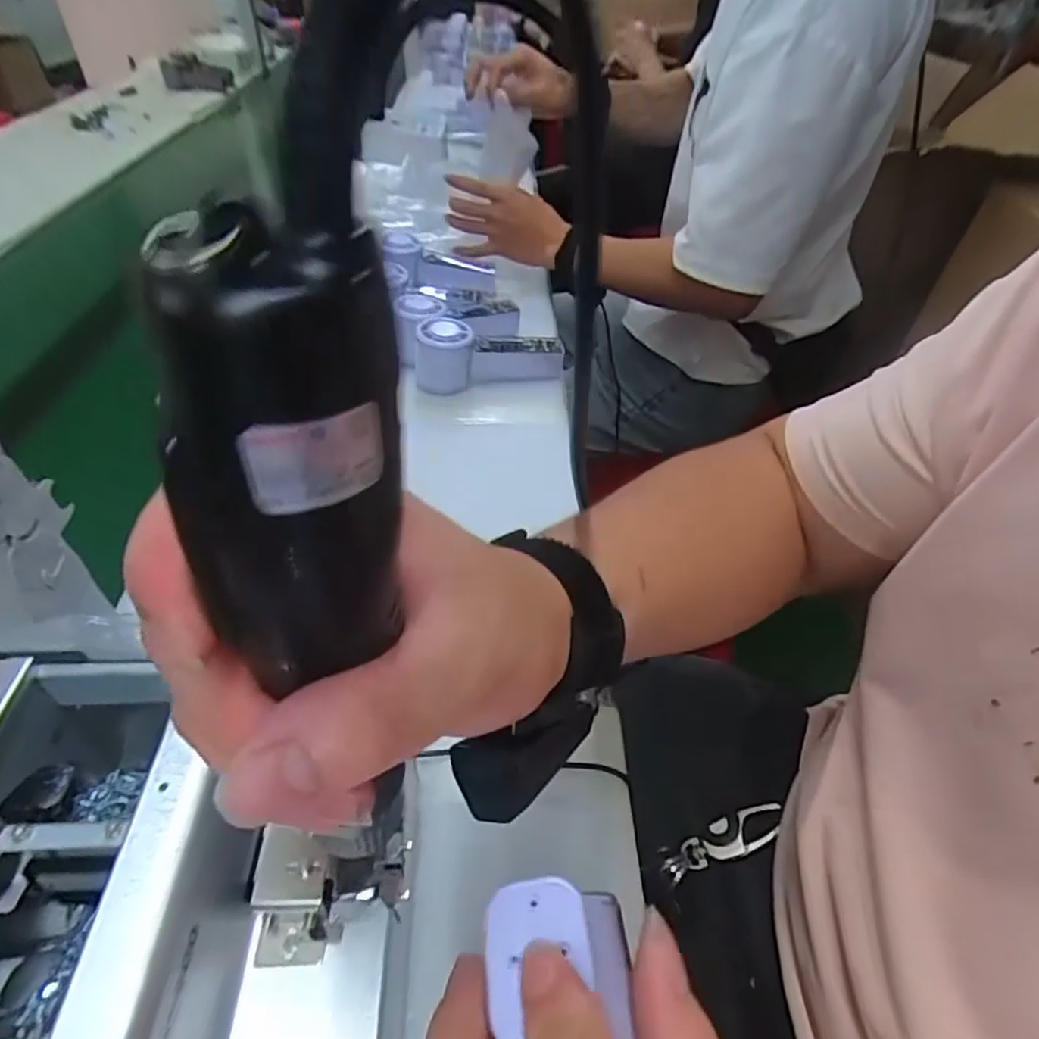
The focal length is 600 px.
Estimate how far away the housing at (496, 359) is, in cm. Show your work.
Opposite edges: (414, 356), (562, 356)
Actual size ~ 15.6 cm
Size in pixels = 562 - 414 = 148 px
Distance = focal length * actual size / size in pixels = 600 * 15.6 / 148 = 63.2 cm
